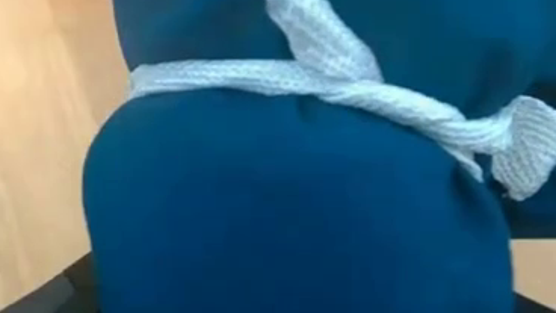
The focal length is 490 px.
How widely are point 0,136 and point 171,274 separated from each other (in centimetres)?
17.4

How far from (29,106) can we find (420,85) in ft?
0.612

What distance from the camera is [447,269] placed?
0.071 meters

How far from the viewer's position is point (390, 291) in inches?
2.77

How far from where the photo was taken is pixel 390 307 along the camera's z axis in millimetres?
70

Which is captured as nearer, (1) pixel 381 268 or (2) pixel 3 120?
(1) pixel 381 268

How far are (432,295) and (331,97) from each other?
31 mm

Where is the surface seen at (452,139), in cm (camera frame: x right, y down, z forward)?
(2.6, -0.2, 7.8)

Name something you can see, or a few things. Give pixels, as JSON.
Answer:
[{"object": "white band", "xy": [324, 82]}]

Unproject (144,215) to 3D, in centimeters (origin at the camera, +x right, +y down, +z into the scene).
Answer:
(-1.9, 0.8, 6.8)

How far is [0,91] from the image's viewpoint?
0.675ft

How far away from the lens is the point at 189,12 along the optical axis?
7.9cm

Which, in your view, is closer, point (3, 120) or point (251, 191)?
point (251, 191)

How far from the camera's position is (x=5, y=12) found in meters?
0.214

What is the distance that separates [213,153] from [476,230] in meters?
0.039

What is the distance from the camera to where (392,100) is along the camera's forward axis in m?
0.076

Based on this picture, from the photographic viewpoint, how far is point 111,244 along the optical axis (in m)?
0.068
